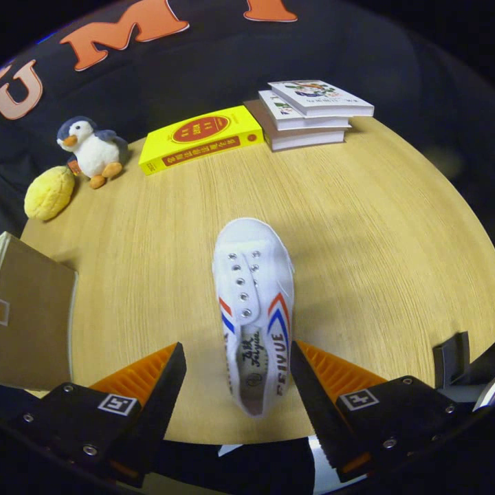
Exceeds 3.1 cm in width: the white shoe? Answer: Yes
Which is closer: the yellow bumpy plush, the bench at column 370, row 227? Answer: The bench is nearer.
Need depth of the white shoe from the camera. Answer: Around 20.1 cm.
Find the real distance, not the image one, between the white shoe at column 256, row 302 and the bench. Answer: approx 20.2 cm
